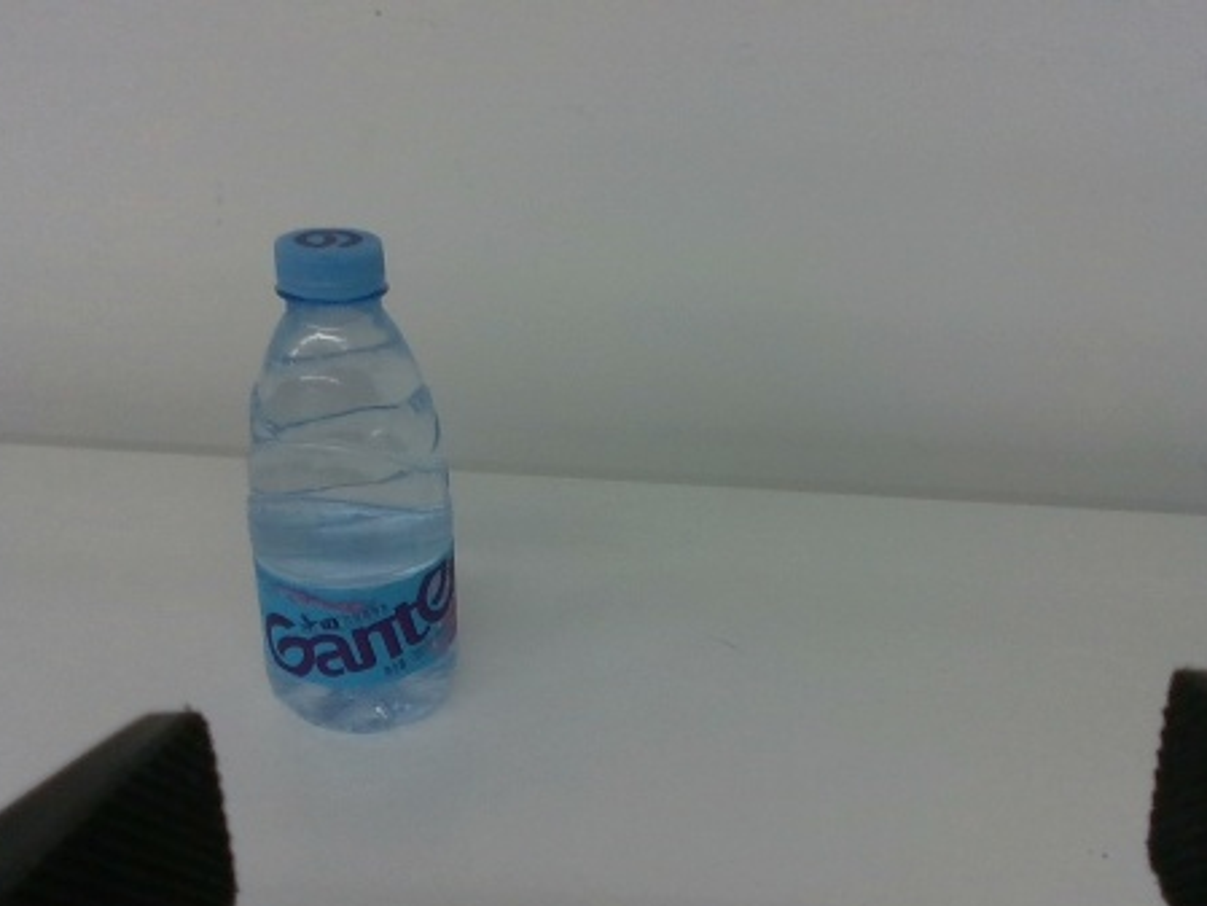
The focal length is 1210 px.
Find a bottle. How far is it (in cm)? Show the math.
Position in the image: (345, 466)
Endpoints: (326, 231), (368, 729)
Size in pixels = sqrt((368 - 326)**2 + (729 - 231)**2) = 500 px
True size ~ 17.0 cm
Distance from the camera = focal length * true size / size in pixels = 1210 * 17.0 / 500 = 41.1 cm
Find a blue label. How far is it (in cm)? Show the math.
Position in the image: (353, 635)
Endpoints: (265, 629), (455, 618)
Size in pixels = sqrt((455 - 265)**2 + (629 - 618)**2) = 190 px
True size ~ 6.5 cm
Distance from the camera = focal length * true size / size in pixels = 1210 * 6.5 / 190 = 41.4 cm
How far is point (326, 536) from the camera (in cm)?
39.5
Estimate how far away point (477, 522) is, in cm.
57.0
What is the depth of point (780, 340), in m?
0.625
